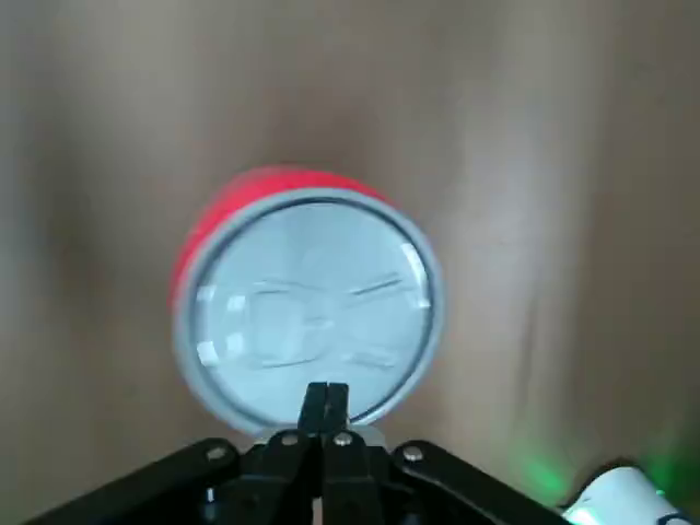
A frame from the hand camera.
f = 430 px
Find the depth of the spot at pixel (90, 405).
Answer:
about 16.8 inches
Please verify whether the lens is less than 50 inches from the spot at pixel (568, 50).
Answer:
yep
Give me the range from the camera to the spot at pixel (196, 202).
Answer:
about 16.1 inches
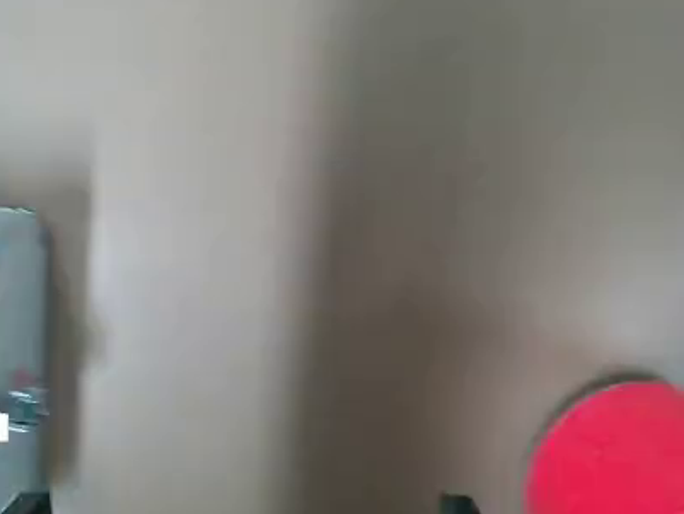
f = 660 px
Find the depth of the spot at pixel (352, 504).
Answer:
about 21.6 inches
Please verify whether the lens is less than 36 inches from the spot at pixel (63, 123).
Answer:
yep
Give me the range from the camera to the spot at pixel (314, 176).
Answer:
about 20.1 inches
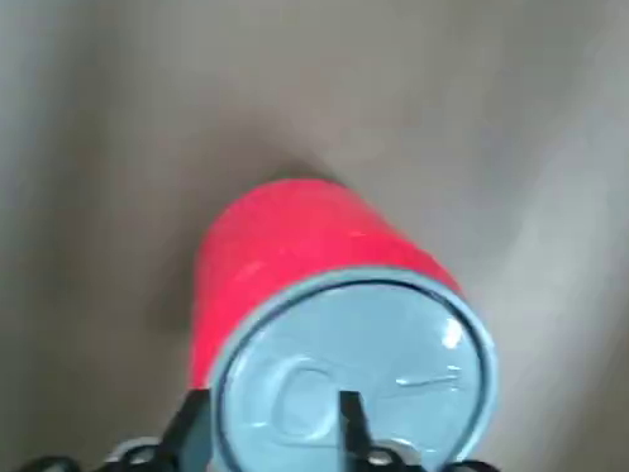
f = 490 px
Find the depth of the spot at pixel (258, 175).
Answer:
about 16.7 inches
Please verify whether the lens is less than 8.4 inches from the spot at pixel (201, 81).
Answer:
nope
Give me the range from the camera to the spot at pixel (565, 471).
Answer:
about 23.4 inches
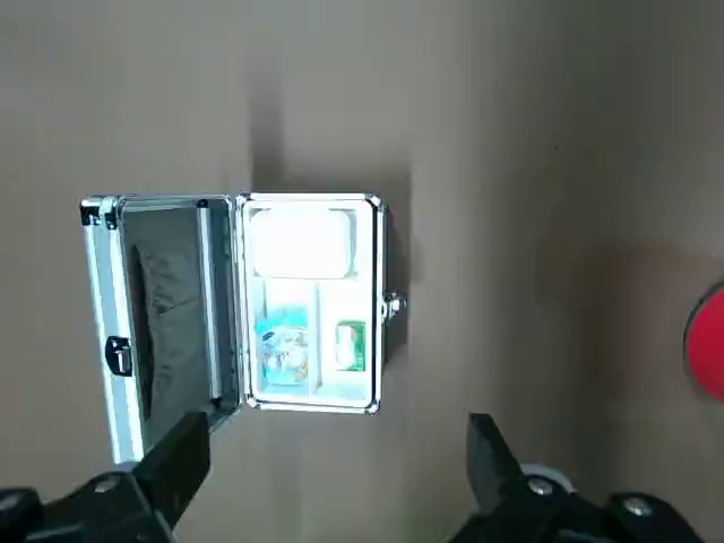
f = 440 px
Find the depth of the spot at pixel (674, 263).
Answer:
about 22.1 inches
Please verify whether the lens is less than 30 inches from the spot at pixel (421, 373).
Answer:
yep
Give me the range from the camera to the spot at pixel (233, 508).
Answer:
about 27.1 inches
